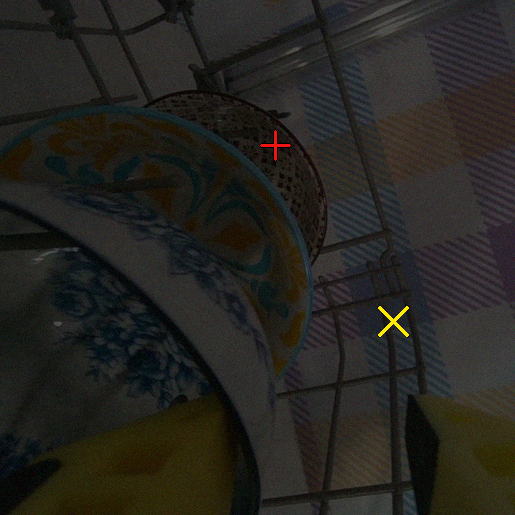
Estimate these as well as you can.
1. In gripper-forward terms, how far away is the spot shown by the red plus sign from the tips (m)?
0.136 m
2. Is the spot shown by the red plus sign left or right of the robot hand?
Left
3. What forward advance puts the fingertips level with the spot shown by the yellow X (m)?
0.358 m
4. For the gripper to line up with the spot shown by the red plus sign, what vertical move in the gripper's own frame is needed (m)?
0.032 m up
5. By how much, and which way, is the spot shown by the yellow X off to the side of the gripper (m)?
0.088 m right
